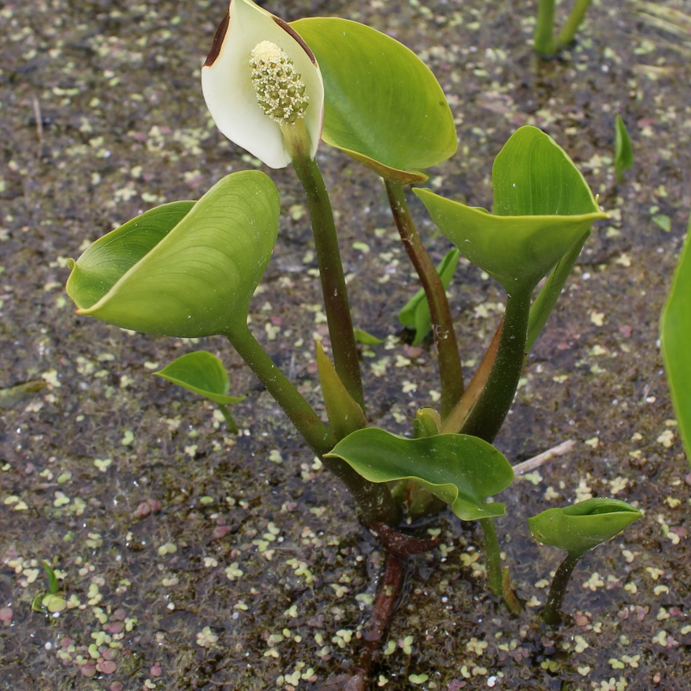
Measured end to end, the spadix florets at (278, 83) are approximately 1.9 cm.
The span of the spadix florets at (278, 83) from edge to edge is 1.1 cm.
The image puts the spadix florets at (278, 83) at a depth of 27.5 cm.
